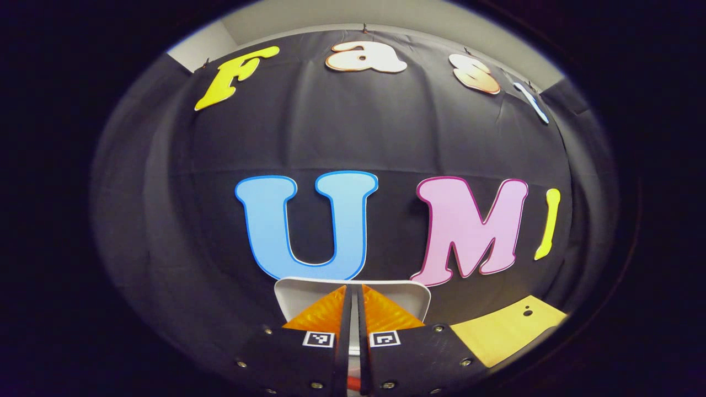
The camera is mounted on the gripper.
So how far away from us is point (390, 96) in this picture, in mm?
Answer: It's roughly 361 mm from the lens.
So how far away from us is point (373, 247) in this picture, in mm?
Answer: It's roughly 383 mm from the lens.
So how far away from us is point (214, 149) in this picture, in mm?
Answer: It's roughly 374 mm from the lens.
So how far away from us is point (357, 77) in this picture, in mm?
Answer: It's roughly 365 mm from the lens.
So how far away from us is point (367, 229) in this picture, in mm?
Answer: It's roughly 381 mm from the lens.
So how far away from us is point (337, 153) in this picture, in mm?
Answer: It's roughly 374 mm from the lens.
